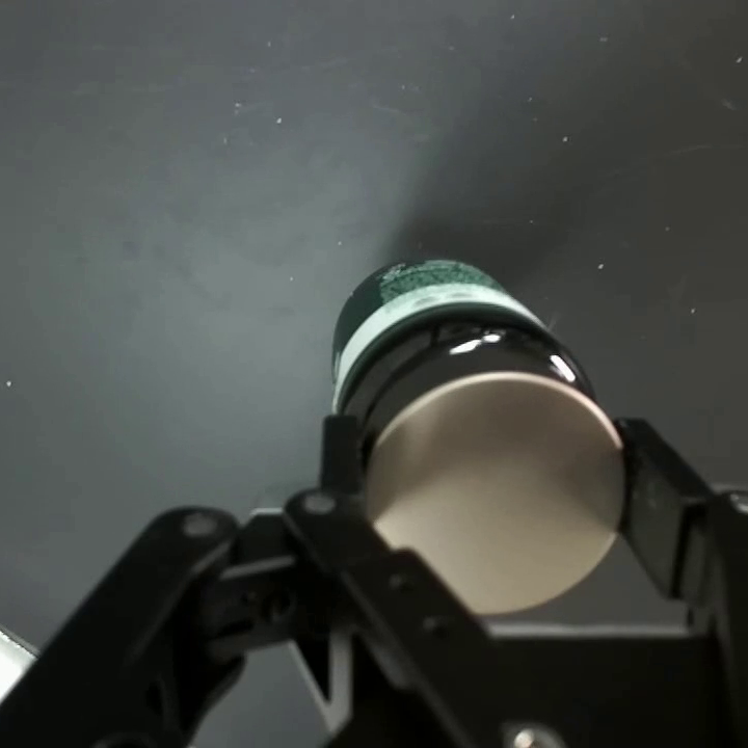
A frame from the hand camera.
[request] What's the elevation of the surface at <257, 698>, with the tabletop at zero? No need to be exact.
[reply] 0.00 metres
